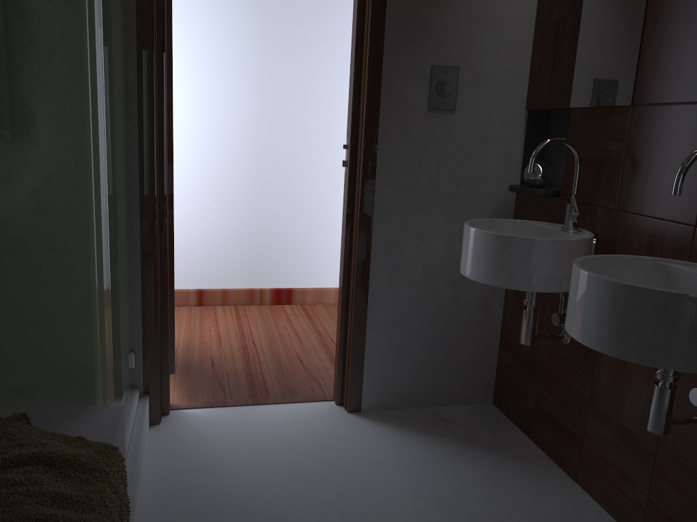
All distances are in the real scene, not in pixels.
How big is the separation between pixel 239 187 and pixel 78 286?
7.85 ft

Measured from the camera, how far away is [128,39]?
203 cm

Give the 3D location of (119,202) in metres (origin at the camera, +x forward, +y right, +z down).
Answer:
(1.91, -0.72, -0.19)

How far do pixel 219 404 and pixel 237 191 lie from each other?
164 cm

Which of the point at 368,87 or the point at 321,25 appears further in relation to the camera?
the point at 321,25

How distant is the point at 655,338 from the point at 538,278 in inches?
23.3

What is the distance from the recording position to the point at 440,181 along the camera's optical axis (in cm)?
240

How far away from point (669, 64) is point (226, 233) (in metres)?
2.74

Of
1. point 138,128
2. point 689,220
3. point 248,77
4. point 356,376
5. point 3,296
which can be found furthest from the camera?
point 248,77

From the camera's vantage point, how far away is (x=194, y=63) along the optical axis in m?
3.56

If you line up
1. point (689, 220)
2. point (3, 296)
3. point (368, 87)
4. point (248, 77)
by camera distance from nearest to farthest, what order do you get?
point (3, 296)
point (689, 220)
point (368, 87)
point (248, 77)

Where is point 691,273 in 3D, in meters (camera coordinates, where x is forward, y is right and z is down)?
(1.51, 0.85, 0.03)

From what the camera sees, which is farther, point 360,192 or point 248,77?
point 248,77

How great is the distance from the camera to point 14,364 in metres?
1.45

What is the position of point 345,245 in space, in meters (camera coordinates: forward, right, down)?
(2.45, -0.01, -0.06)

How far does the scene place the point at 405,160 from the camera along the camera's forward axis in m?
2.35

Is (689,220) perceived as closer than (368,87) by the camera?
Yes

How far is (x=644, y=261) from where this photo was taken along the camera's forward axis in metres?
1.60

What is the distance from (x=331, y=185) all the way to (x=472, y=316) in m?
1.66

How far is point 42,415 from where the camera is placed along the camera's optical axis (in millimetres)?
1439

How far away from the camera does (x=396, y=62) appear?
226 centimetres

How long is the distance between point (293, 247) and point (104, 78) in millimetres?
2398

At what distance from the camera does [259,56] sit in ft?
12.0
